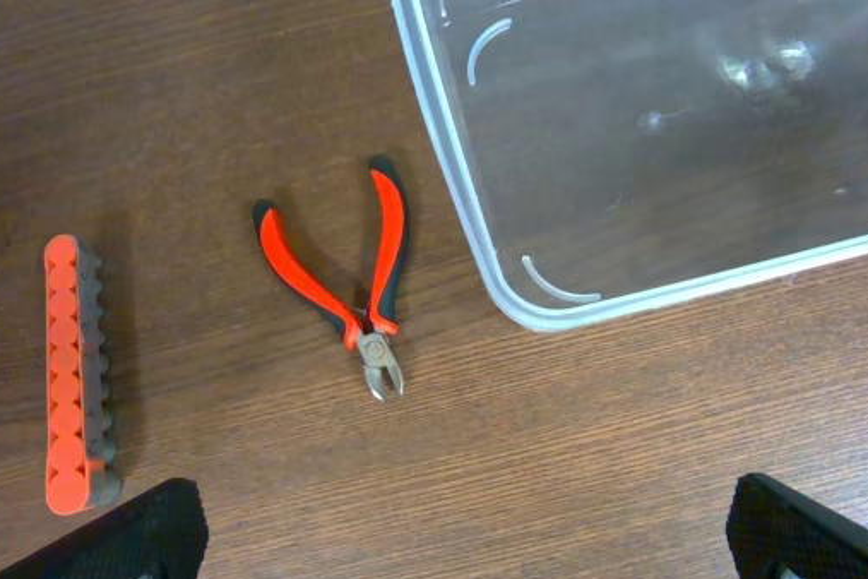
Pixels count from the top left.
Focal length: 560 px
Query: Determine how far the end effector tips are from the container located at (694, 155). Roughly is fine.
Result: 22cm.
